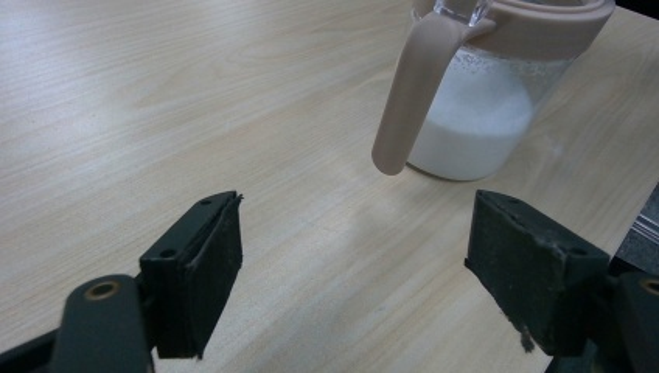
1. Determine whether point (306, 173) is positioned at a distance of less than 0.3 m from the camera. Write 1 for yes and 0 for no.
1
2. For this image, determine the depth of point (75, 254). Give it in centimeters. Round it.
It's about 15 cm away.
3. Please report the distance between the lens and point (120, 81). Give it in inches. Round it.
Depth: 9 in.
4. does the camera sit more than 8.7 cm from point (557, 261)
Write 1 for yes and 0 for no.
0
